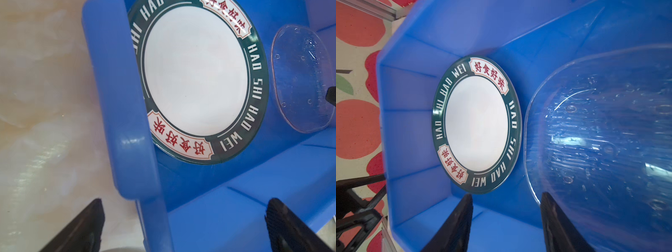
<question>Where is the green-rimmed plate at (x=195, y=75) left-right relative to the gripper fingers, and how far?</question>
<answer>right by 11 mm</answer>
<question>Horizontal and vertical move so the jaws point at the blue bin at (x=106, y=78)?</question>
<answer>left by 35 mm, then up by 56 mm</answer>
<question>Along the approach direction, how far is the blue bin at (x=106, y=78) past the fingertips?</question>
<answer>around 19 mm</answer>
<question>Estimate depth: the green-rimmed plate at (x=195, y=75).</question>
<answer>around 206 mm</answer>
